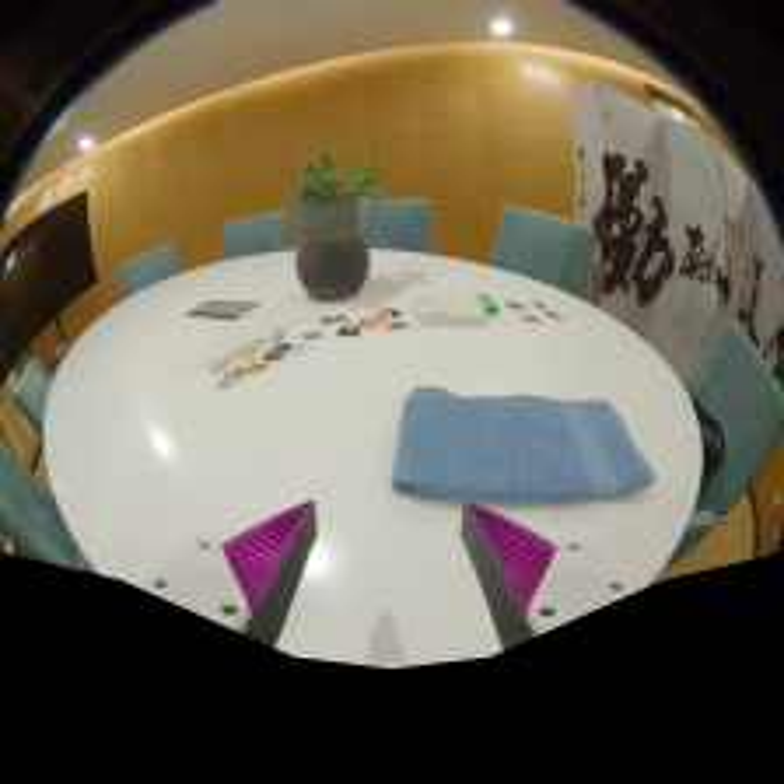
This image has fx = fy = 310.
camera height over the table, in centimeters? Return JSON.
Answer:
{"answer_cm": 29.6}
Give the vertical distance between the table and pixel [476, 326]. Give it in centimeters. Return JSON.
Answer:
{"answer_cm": 0.0}
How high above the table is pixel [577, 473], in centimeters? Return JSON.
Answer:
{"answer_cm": 1.7}
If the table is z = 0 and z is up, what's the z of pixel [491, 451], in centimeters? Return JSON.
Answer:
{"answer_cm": 2.2}
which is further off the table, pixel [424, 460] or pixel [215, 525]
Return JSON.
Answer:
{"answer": "pixel [424, 460]"}
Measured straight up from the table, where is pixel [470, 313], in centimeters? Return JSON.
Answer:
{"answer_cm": 2.6}
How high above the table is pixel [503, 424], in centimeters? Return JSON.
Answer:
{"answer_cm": 1.9}
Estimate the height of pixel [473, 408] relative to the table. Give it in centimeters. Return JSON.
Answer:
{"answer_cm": 1.8}
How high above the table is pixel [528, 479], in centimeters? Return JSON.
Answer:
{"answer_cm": 2.1}
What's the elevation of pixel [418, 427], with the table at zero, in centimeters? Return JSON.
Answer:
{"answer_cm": 2.5}
